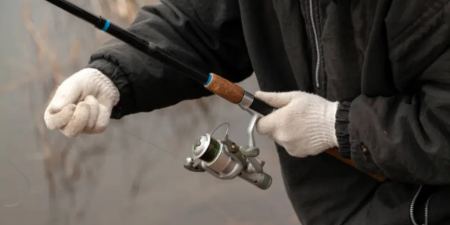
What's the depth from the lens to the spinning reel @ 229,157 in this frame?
110.9 centimeters

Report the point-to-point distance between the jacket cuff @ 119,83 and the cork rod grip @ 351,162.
38.9 centimeters

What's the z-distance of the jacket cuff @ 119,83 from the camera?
117.1 centimeters

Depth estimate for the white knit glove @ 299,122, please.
110.0 centimeters

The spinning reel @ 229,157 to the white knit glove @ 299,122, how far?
12.1 centimeters

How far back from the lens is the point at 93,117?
109.7 centimeters

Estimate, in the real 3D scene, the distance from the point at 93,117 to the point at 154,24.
22.7 centimeters

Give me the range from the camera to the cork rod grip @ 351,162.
112.9 centimeters

